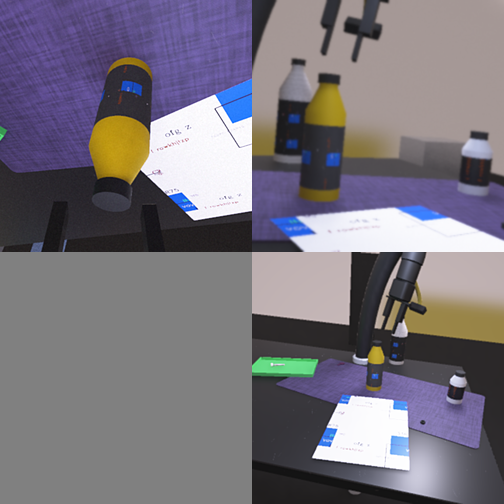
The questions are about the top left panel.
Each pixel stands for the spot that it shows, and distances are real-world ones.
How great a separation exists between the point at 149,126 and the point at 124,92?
0.041m

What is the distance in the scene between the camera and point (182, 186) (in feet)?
1.505

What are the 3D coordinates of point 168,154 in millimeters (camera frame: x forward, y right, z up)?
(398, 67, -45)

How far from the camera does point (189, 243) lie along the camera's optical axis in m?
2.610

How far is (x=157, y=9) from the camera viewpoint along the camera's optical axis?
0.810 ft

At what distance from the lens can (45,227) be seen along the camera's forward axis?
0.683 m

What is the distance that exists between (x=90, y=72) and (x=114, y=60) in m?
0.035

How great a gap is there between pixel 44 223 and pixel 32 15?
584 millimetres

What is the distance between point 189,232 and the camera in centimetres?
241.5

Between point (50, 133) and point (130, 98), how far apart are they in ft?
0.678

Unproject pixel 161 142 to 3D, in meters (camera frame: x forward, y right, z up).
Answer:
(0.380, 0.054, -0.025)

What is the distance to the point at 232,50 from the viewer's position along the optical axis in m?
0.270

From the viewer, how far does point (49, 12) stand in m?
0.256

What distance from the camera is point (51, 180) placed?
498 mm

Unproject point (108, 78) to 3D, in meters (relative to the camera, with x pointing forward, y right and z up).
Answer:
(0.271, -0.019, 0.052)

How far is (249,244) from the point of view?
2.459 m
